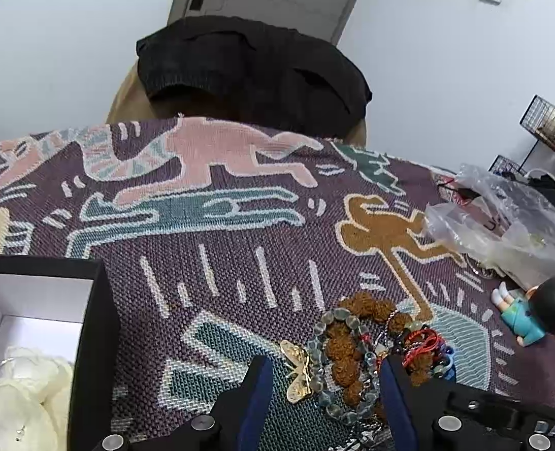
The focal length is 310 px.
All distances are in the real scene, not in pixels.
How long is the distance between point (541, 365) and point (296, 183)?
361mm

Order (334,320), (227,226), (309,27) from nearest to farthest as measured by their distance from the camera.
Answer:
(334,320) → (227,226) → (309,27)

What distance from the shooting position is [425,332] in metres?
0.197

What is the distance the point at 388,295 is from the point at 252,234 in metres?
0.133

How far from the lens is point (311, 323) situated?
0.715 feet

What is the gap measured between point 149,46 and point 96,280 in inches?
20.41

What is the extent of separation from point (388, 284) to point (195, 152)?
26.6 cm

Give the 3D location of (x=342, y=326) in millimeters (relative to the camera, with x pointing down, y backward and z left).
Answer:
(67, -199, -43)

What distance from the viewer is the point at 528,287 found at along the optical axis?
28.8 cm

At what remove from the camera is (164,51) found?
0.478 meters

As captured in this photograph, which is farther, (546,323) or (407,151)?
(407,151)

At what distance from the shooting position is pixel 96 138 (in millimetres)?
334

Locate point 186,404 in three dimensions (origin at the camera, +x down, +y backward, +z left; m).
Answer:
(0.097, -0.151, 0.056)

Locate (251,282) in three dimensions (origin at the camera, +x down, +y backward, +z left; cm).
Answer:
(4.3, -23.6, 2.0)

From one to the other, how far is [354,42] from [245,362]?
1653 millimetres

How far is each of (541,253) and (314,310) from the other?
273mm

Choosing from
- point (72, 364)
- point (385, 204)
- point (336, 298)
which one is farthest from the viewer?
point (385, 204)

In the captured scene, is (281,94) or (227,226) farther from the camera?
(281,94)

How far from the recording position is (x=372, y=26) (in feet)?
4.139

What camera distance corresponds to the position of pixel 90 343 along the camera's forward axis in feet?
0.382

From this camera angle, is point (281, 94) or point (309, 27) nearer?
point (281, 94)

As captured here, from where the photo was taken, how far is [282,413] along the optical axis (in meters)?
0.158

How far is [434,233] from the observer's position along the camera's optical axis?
0.325 metres
